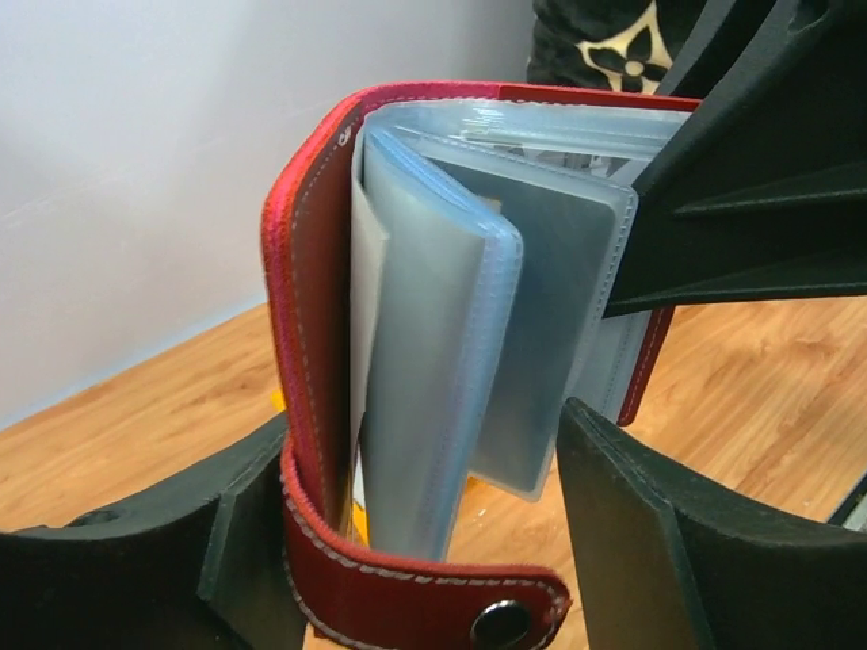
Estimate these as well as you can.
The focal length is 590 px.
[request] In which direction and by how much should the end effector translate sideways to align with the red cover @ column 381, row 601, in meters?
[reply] Left: 0.008 m.
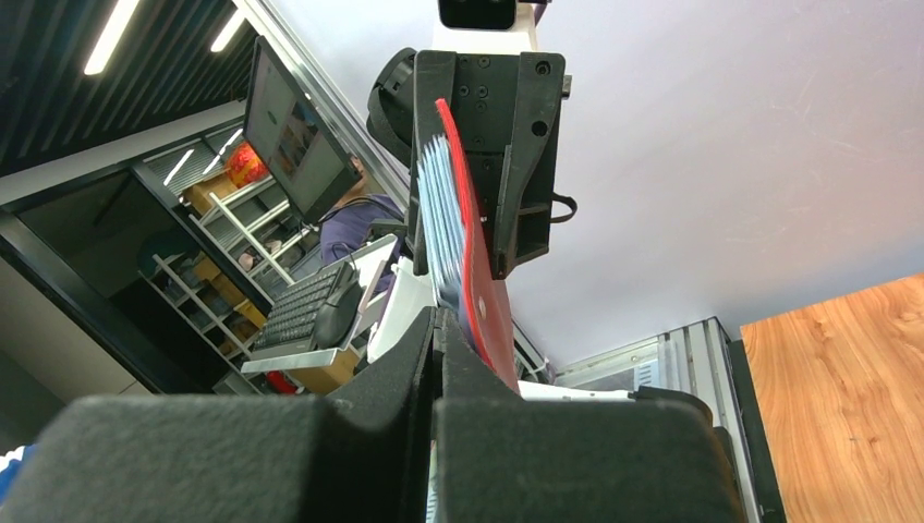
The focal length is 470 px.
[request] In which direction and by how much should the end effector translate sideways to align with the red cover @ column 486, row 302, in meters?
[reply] Right: 0.016 m.
